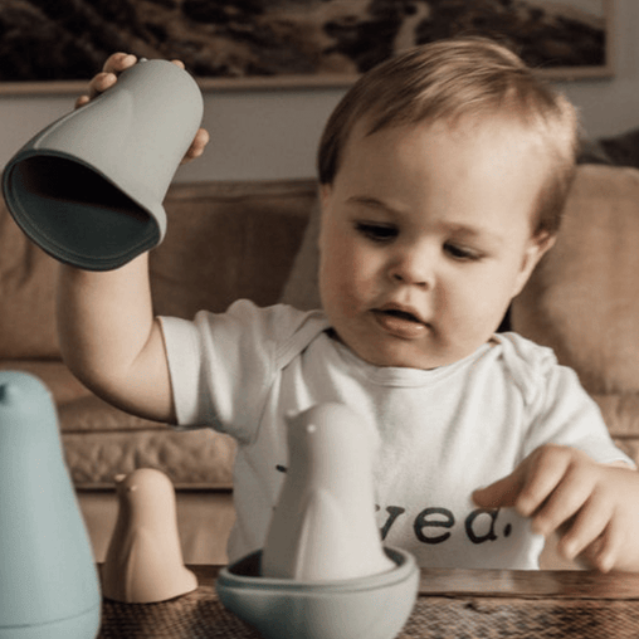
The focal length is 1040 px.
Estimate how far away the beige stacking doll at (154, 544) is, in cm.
59.9
